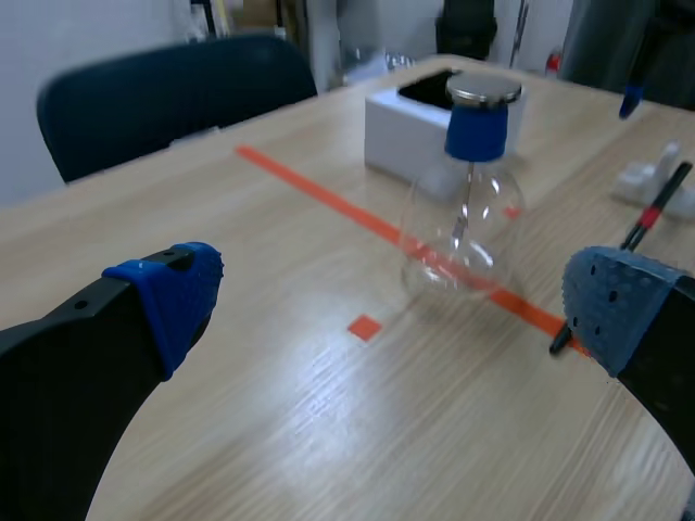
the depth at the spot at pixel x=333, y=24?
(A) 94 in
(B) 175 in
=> A
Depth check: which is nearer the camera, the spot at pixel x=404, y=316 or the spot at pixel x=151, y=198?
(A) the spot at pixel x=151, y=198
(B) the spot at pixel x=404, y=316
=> B
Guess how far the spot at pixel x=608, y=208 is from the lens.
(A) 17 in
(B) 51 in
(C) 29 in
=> A
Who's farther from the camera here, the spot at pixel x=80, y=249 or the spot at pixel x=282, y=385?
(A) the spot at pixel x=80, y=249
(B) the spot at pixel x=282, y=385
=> A
